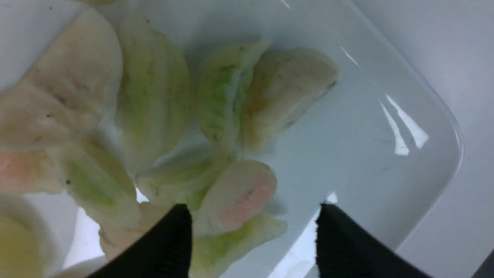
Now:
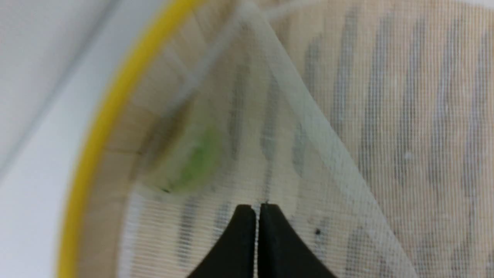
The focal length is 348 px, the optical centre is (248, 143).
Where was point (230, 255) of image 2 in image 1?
on the gripper
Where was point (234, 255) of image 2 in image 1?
on the gripper
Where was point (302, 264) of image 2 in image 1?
on the gripper
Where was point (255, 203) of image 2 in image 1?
on the gripper
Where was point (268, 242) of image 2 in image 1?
on the gripper
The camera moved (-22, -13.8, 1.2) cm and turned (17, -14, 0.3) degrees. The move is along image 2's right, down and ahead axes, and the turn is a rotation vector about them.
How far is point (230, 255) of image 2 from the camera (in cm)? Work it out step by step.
Same point in image 1: it moves with the camera, so can't triangulate
Depth ≈ 8.3 cm
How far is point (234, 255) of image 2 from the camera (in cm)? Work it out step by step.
Same point in image 1: it moves with the camera, so can't triangulate
Depth ≈ 8.3 cm
